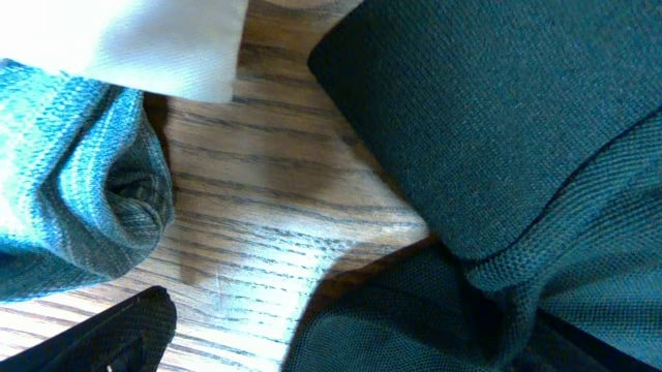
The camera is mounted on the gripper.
The end effector reaches the blue cloth at column 88, row 210 with its fingertips after moving 4.8 centimeters to the left, 3.8 centimeters up and 1.2 centimeters back.
For the fingers to line up with the dark fabric at column 498, row 94, the hand should shift 3.7 centimeters to the right.
The camera is separated from the dark fabric at column 498, row 94 by 7.4 centimeters.
